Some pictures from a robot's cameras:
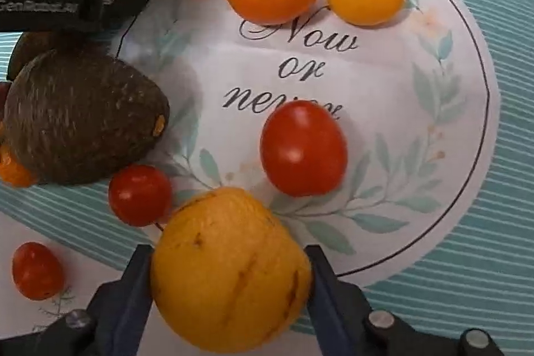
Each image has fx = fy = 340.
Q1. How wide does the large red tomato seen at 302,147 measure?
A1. 32 mm, roughly.

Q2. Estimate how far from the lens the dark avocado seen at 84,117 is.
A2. Its depth is about 125 mm.

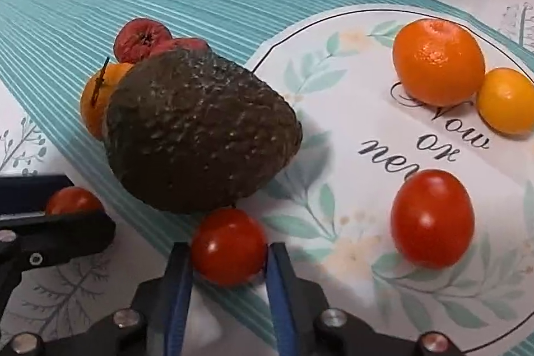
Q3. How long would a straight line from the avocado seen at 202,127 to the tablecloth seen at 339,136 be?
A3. Straight line: 75 mm.

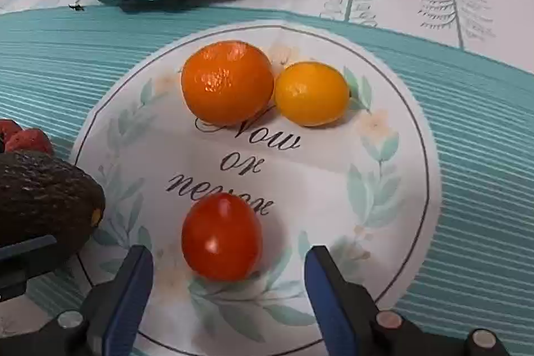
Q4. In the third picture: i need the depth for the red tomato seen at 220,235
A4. Somewhere near 128 mm.

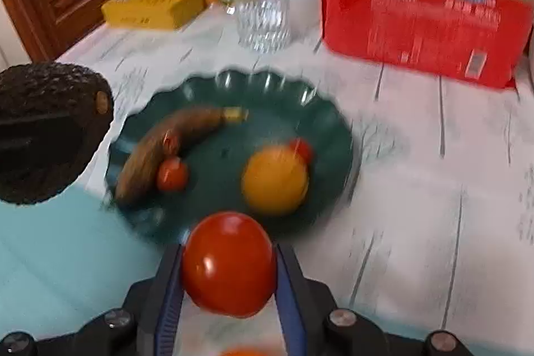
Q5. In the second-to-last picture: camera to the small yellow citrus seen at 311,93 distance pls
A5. Somewhere near 152 mm.

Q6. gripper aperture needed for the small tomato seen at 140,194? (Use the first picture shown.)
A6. I'd estimate 28 mm.

